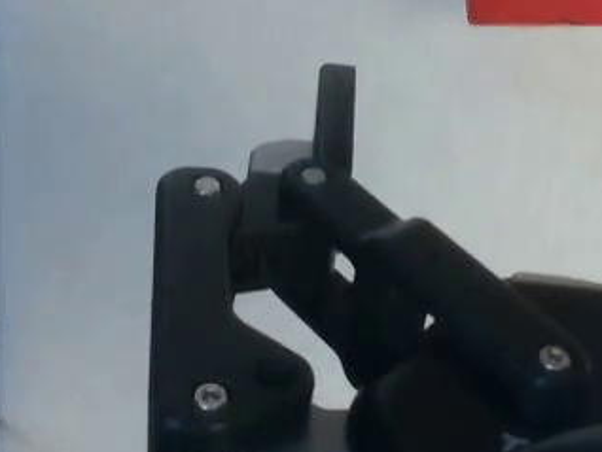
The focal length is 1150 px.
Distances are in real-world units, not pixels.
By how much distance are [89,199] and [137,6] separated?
91 millimetres

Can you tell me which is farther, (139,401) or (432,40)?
(139,401)

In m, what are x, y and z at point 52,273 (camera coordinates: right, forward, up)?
(-0.104, 0.494, -0.020)

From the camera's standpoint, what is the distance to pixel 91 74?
430 millimetres

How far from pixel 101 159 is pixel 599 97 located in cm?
19.0

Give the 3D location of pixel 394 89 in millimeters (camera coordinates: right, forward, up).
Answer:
(34, 420, 50)

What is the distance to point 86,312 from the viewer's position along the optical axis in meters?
0.508

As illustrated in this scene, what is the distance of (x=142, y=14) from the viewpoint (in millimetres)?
411

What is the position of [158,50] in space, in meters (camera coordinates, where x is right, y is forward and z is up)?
(-0.051, 0.420, 0.063)

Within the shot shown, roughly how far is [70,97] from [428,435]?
32.8 cm

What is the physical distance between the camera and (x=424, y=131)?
42.9cm

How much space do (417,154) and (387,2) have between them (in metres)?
0.064

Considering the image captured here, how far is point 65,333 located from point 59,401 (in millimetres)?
46

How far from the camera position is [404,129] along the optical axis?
1.410 ft

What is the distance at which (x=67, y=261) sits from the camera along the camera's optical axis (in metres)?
0.490

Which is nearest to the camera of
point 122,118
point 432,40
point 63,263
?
point 432,40

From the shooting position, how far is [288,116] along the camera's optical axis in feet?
1.416

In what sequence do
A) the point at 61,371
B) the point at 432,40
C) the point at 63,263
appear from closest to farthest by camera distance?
1. the point at 432,40
2. the point at 63,263
3. the point at 61,371

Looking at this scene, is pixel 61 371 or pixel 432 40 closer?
pixel 432 40

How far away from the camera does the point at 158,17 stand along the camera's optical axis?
41.2cm

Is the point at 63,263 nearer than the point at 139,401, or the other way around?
the point at 63,263

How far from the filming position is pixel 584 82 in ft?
1.342

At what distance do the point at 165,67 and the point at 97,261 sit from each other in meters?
0.103
